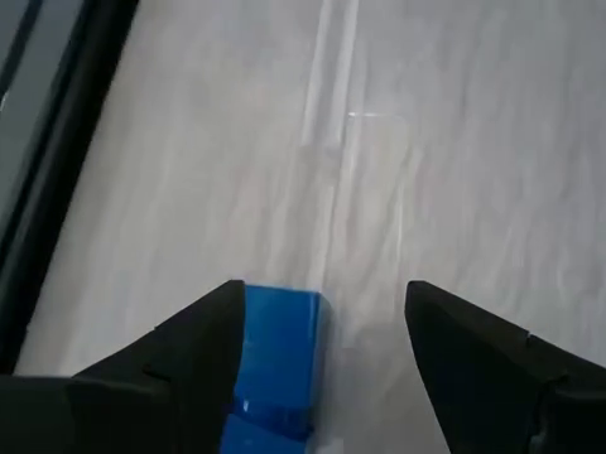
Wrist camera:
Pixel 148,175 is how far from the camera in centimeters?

20.4 centimetres.

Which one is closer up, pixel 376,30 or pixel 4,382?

Pixel 4,382.

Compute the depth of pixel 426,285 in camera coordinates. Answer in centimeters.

10.3 centimetres.

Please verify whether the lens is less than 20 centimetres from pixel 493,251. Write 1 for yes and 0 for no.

1

